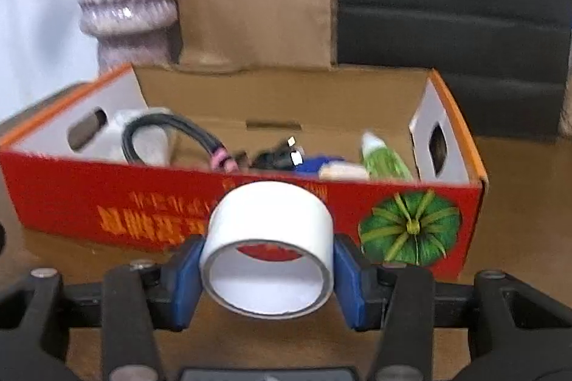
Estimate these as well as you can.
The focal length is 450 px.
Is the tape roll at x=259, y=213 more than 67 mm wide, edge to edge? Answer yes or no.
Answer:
No
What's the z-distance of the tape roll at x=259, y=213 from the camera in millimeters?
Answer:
The tape roll at x=259, y=213 lies at roughly 128 mm from the camera.
